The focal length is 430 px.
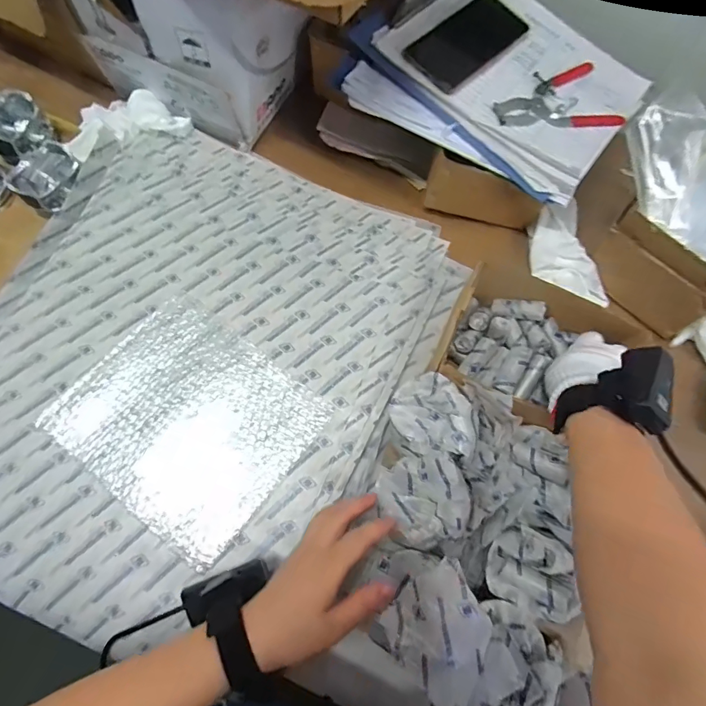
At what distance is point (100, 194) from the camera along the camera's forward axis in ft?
1.86

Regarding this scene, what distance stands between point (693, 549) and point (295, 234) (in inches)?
19.66

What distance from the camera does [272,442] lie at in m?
0.46

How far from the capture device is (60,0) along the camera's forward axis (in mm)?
552

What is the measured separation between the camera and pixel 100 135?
57.0 centimetres

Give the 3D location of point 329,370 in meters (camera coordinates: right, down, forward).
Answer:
(-0.027, 0.021, 0.495)

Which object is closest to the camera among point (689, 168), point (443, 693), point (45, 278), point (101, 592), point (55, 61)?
point (443, 693)

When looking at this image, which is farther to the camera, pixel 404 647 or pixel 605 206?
pixel 605 206

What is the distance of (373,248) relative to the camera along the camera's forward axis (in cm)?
55.9

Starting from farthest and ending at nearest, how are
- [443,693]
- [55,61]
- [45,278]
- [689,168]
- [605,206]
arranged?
[55,61] > [605,206] > [45,278] > [689,168] > [443,693]

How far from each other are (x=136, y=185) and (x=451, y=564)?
1.949 ft

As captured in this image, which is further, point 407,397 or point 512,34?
point 512,34

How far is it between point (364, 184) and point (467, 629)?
2.138ft

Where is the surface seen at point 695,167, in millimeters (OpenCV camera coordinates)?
(381, -206, 466)

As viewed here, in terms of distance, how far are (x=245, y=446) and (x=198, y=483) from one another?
0.194 feet

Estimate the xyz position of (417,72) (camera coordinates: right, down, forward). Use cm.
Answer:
(7.7, -33.7, 51.4)

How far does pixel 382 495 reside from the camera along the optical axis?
0.41 meters

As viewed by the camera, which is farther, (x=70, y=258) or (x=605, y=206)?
(x=605, y=206)

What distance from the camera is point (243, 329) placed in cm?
50.9

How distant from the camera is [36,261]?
532 mm

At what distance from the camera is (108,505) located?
44.3cm

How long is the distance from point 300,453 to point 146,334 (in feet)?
0.76

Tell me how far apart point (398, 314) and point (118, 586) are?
0.41m
